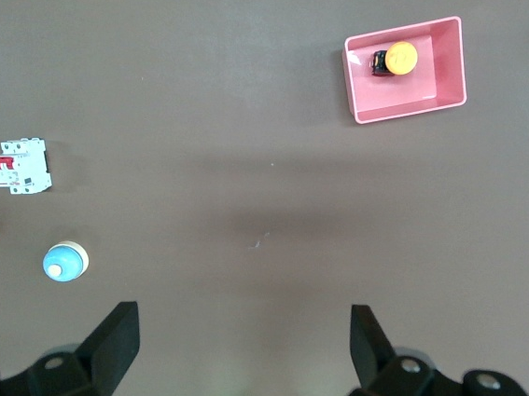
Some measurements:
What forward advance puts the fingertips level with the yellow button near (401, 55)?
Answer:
about 11.7 inches
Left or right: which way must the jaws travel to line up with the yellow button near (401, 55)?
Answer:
right
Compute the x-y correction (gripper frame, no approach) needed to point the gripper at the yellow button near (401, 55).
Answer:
right by 6.8 inches and up by 7.2 inches
